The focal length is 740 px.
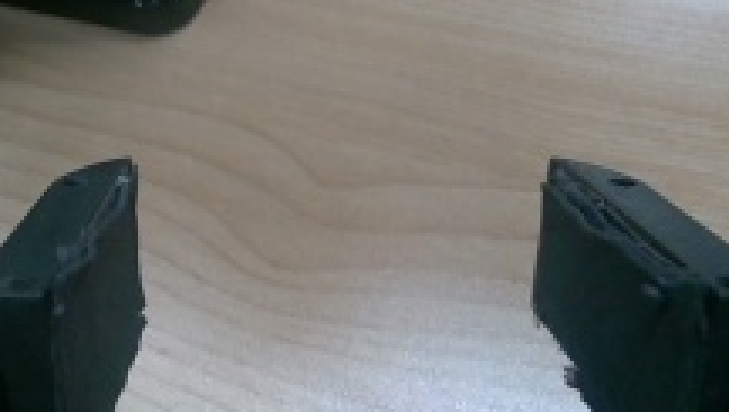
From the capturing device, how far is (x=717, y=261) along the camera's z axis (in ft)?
0.26

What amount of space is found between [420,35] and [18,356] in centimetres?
16.8

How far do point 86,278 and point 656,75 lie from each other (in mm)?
167

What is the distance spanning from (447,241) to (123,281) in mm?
105

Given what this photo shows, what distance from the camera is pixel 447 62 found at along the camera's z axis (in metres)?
0.21

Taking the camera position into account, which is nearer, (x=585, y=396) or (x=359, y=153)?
(x=585, y=396)

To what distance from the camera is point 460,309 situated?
0.17 metres

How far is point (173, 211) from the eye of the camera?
0.19 metres

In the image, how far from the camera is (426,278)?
17.6cm

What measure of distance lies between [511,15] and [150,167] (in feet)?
0.37

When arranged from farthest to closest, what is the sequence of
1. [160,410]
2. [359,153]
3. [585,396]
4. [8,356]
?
[359,153], [160,410], [585,396], [8,356]

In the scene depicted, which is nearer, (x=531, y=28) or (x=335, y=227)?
(x=335, y=227)

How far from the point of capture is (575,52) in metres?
0.21

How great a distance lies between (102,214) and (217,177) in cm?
11.4

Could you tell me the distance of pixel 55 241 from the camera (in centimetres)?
7.6

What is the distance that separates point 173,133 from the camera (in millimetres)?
205

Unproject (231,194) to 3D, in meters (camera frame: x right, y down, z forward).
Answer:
(-0.036, -0.003, 0.193)

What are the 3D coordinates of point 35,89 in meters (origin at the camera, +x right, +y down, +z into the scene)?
(-0.104, -0.037, 0.219)

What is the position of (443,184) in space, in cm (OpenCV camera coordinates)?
(1.9, -0.6, 18.8)

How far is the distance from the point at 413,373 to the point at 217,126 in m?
0.09

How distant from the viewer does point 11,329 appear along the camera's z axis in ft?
0.21

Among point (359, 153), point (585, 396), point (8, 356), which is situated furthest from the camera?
point (359, 153)
